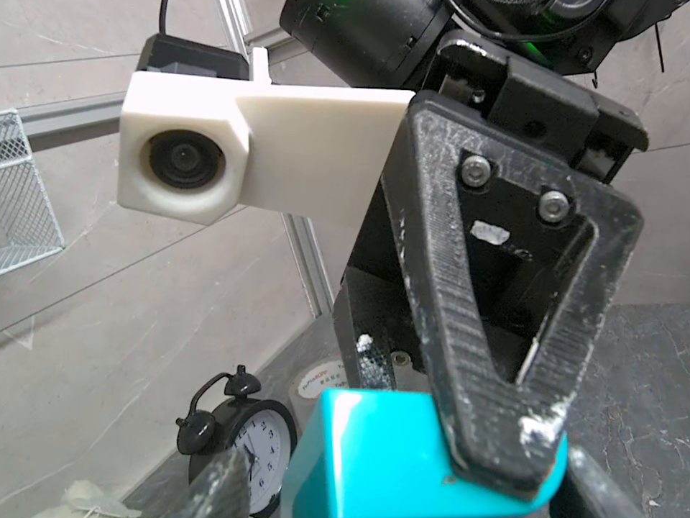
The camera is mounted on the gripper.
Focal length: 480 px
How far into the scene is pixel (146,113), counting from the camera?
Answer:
roughly 129mm
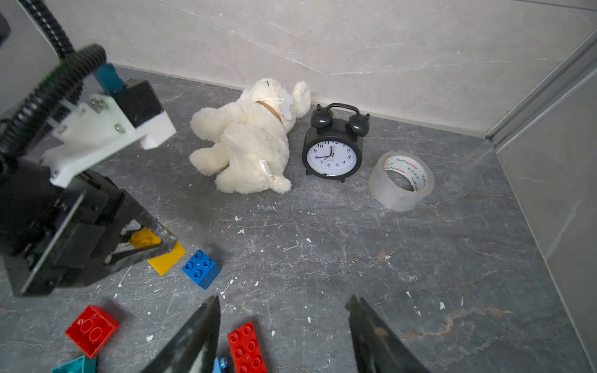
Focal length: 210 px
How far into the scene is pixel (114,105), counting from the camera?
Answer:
roughly 150mm
